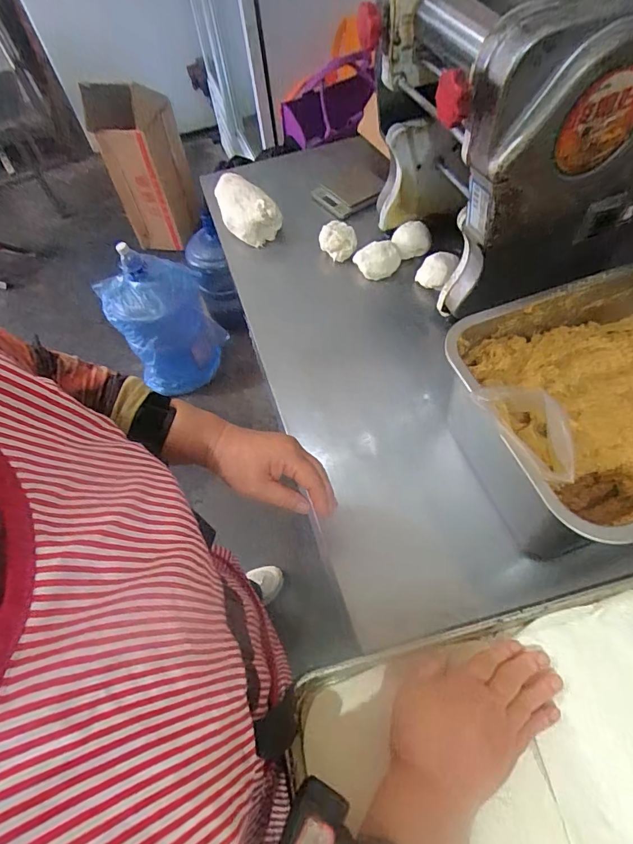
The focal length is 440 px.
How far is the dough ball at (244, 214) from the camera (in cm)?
83.1
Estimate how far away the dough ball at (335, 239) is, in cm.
77.5
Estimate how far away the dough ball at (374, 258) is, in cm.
74.3
